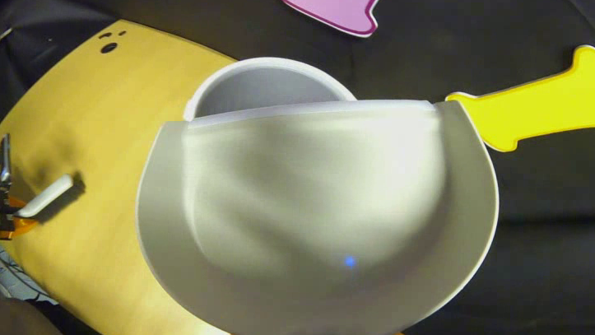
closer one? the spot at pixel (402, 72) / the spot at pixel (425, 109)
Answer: The spot at pixel (425, 109).
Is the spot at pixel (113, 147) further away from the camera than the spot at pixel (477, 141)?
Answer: Yes.
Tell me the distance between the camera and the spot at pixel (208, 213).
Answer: 16.8 cm.
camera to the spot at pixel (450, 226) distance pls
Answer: 13.3 cm.
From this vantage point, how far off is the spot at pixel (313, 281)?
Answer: 14.4 cm.
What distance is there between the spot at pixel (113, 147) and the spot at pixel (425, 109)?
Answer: 60.1 cm.
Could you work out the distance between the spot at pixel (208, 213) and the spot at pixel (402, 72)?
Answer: 36.3 cm.
